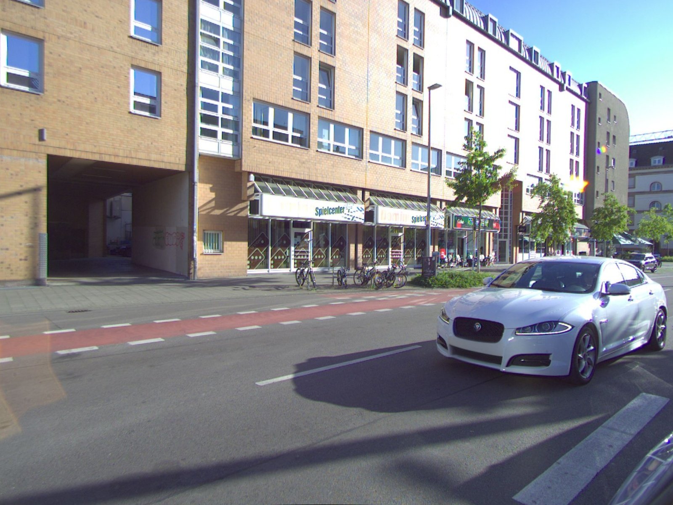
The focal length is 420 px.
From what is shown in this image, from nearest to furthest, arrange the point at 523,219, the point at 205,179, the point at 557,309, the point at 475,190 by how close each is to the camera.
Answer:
the point at 557,309 → the point at 205,179 → the point at 475,190 → the point at 523,219

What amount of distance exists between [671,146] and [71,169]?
3552 inches

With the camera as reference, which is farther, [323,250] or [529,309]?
[323,250]

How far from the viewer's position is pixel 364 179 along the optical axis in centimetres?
2387

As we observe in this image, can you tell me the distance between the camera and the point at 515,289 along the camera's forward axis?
563 cm

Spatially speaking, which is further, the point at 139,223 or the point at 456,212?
the point at 456,212

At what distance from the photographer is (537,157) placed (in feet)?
127

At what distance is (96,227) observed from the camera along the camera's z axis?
96.9ft

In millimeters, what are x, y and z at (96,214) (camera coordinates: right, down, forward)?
(-17328, -2615, 29538)

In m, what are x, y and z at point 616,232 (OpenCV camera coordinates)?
(26.64, -1.83, 40.52)

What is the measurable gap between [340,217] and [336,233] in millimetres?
1916

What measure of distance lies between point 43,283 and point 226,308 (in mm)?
7696

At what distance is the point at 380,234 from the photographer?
26315mm

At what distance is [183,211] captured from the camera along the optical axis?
57.9ft

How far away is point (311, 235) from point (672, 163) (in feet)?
249

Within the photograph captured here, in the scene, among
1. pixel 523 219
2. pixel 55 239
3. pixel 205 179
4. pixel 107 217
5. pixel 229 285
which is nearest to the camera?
pixel 229 285

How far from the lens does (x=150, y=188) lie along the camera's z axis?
20.9 meters

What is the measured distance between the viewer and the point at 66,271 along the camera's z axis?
56.4 feet

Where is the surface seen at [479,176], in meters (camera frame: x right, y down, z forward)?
(7.06, -3.61, 20.86)

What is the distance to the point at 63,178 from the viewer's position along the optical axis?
20516 mm

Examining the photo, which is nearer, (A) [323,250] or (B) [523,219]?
(A) [323,250]

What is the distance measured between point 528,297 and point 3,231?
15243 mm

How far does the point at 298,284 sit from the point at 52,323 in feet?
31.2
